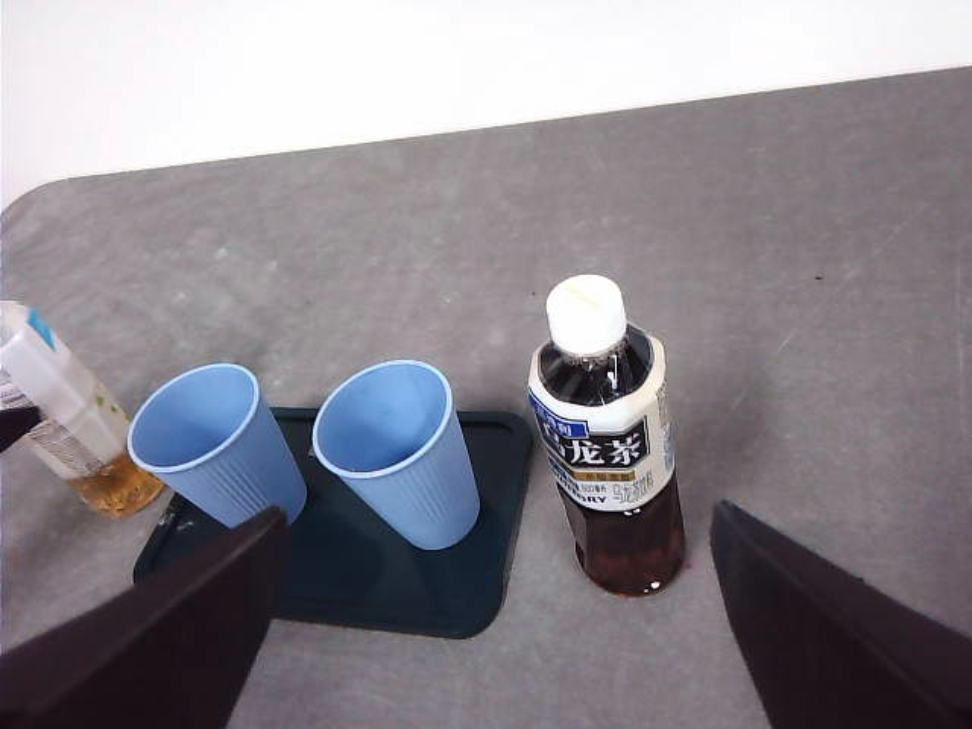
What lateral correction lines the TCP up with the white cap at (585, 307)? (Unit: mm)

Right: 33 millimeters

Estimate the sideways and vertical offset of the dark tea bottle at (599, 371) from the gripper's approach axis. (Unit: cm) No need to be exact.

Right: 4 centimeters and down: 3 centimeters

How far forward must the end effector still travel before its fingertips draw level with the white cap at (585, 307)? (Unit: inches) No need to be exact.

6 inches

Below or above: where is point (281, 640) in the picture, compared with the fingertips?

Below

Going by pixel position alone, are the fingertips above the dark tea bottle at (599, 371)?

No

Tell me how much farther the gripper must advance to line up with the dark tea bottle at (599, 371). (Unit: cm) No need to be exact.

15 centimeters

